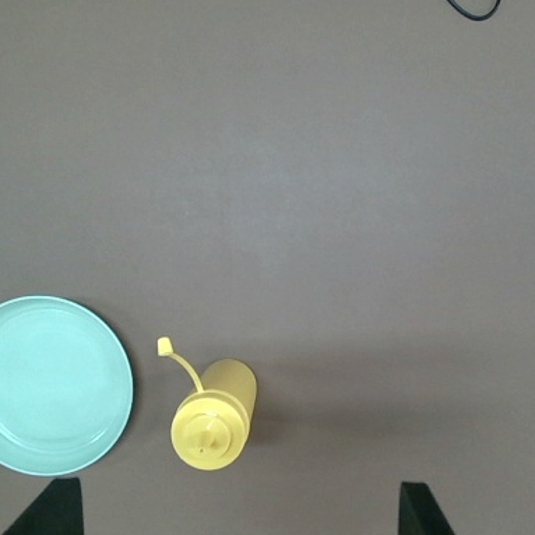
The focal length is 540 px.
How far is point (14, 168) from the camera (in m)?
0.589
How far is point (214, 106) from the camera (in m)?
0.580
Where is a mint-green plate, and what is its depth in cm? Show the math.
Pixel: (41, 372)
Edges: (42, 296), (42, 474)
Size in the image = 474 - 296 = 178 px
Actual size ≈ 19.6 cm
Depth = focal length × actual size / size in the image = 540 × 19.6 / 178 = 59.5 cm
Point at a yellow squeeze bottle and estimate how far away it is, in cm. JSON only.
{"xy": [211, 422], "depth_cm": 43.2}
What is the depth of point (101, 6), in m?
0.574
